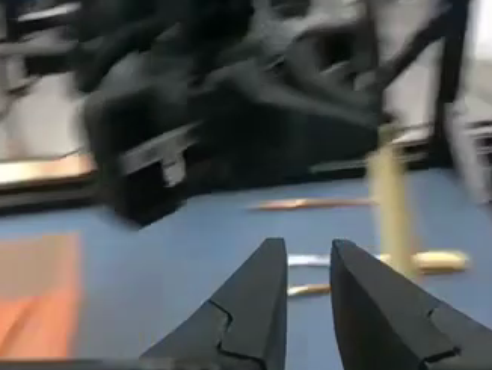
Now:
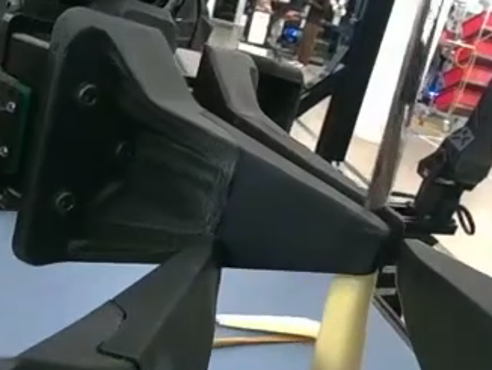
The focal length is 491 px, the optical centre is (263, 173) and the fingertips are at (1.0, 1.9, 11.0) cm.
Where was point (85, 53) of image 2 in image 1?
[223, 91]
